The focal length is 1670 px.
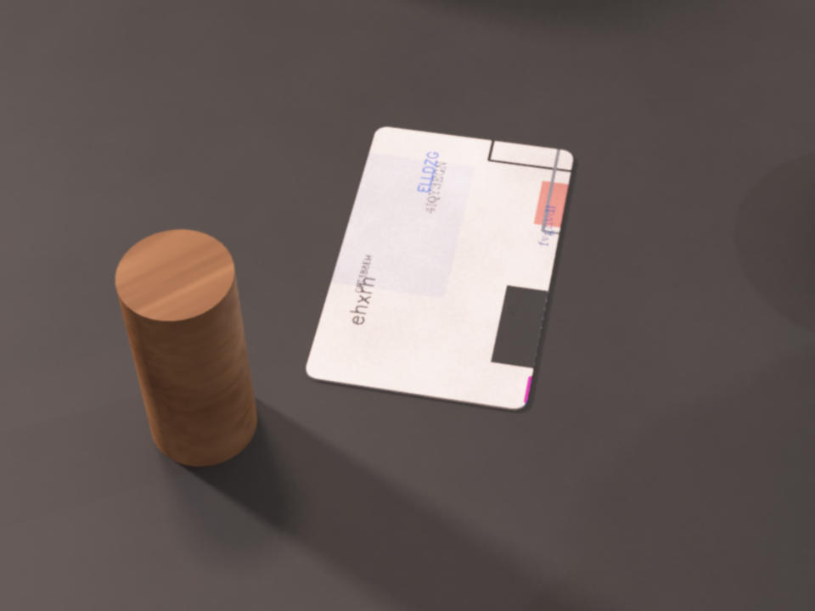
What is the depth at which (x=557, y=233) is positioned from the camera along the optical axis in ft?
1.41

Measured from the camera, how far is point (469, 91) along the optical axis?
1.523 ft

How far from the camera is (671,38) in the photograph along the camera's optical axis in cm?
47.6

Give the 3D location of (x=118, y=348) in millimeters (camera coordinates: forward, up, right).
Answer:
(410, -11, -71)

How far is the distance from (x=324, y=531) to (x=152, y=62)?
0.16 meters

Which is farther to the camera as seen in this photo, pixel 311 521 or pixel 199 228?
pixel 199 228

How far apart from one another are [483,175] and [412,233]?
2.8 cm

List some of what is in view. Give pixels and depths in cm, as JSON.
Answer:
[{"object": "card", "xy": [444, 269], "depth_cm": 42.3}]

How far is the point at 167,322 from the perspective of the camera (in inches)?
13.62

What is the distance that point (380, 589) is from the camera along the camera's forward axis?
1.205ft

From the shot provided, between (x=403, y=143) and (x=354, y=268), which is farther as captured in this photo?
(x=403, y=143)

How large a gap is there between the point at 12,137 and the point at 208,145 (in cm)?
5.4

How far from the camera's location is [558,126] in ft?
1.49

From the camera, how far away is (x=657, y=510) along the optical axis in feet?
1.24

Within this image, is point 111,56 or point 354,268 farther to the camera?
point 111,56

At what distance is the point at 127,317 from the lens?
13.88 inches

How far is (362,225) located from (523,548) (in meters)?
0.10

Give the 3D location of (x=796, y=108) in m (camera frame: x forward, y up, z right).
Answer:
(0.458, 0.054, 0.107)
